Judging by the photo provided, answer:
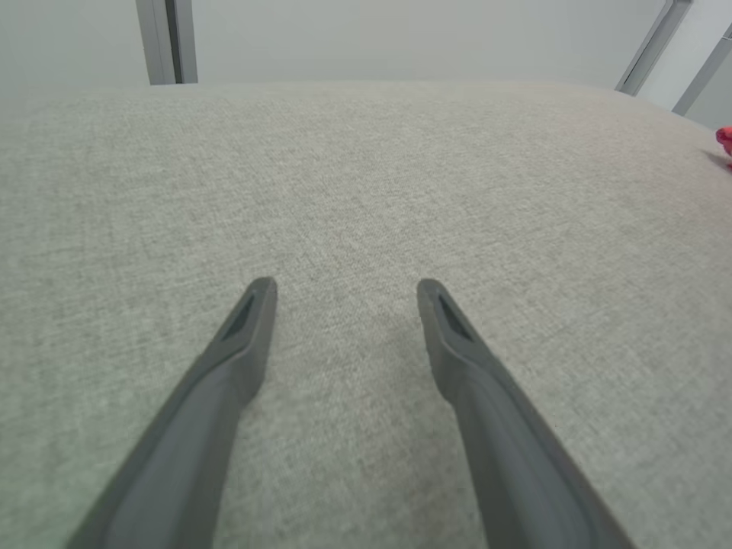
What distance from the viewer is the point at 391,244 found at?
0.138 m

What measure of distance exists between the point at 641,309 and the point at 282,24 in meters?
0.566

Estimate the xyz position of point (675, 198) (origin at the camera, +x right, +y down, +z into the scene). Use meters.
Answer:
(0.172, -0.042, 0.204)

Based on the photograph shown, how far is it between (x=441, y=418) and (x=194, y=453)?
6.0 centimetres

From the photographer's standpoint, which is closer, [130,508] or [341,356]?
[130,508]

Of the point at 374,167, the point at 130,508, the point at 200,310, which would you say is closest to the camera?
the point at 130,508

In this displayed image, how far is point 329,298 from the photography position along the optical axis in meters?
0.117

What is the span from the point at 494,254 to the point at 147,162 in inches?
5.78

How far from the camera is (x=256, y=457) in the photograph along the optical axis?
0.273ft

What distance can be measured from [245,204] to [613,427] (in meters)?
0.139

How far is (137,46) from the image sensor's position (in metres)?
0.438

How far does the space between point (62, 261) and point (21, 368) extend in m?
0.037

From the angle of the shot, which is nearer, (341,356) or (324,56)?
(341,356)

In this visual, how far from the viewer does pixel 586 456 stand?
3.82 inches

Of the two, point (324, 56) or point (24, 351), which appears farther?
point (324, 56)

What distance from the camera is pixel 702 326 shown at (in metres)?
0.137

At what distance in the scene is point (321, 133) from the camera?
0.632ft

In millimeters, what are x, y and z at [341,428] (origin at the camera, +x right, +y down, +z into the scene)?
(-6, 37, 91)

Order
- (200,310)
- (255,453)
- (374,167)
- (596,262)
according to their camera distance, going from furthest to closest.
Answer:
(374,167)
(596,262)
(200,310)
(255,453)

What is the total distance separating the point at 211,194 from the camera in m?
0.143

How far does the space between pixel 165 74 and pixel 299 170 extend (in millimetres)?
451

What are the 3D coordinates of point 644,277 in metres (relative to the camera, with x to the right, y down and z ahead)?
(0.112, 0.001, 0.150)

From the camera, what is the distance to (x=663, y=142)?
0.273 meters
